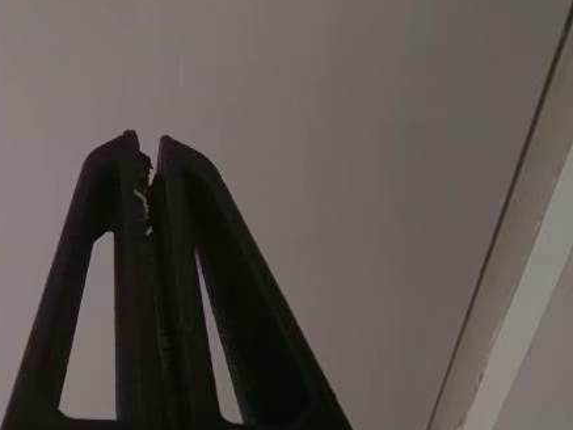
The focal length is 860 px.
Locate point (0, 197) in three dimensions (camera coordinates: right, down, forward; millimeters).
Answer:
(-207, -13, 602)

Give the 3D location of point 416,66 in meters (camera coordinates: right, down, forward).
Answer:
(0.081, -0.097, 0.590)

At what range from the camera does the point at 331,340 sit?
0.769m

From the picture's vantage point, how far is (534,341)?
744mm

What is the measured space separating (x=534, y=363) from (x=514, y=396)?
0.043 meters

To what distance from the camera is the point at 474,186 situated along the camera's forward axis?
670mm

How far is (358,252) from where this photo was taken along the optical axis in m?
0.699

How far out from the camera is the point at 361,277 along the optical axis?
2.357ft

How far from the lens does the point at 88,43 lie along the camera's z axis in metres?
0.533

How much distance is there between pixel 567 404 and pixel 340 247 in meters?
0.264

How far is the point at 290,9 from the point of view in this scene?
54.5cm

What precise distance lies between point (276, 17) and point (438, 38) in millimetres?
106

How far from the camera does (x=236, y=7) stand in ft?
1.759

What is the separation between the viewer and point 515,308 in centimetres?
75.7

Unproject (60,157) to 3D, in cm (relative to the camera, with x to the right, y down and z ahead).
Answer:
(-15.7, -4.1, 58.8)
